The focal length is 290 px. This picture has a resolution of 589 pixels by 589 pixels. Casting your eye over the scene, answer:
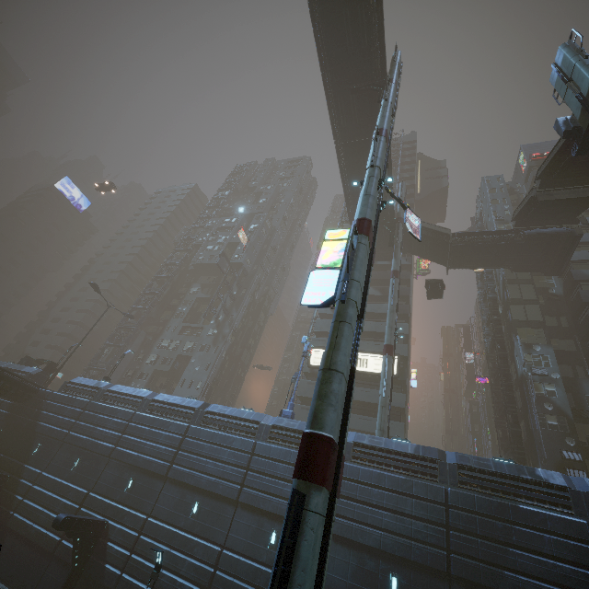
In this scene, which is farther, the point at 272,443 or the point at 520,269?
the point at 520,269

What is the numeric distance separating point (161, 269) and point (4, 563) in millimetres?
48152

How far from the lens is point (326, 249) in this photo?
13336 mm

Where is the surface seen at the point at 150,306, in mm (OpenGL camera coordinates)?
(-26608, -2125, -54406)

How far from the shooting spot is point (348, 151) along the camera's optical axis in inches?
1283

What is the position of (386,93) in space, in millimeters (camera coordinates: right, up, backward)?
(6496, 14264, -20891)

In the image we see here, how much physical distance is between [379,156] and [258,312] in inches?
1741

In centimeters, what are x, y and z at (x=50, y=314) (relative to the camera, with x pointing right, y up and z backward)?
(-5600, -454, -6750)

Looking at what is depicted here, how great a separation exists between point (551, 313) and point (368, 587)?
111ft

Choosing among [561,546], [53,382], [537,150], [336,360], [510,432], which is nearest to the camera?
[336,360]

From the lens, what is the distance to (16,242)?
76.7 metres

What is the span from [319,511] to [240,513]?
15.1 m

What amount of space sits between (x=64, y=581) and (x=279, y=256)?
5642 cm

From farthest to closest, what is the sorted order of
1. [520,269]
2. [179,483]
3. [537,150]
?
[537,150]
[520,269]
[179,483]

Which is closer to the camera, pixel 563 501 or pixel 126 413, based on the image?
pixel 563 501

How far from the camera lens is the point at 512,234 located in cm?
3266

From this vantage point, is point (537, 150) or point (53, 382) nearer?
point (537, 150)

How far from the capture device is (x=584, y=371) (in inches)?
1128

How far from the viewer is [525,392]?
27.7 metres

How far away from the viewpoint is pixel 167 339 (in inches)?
2008

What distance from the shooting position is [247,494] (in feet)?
61.5

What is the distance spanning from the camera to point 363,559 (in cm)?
1539

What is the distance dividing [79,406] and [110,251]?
63.4 meters
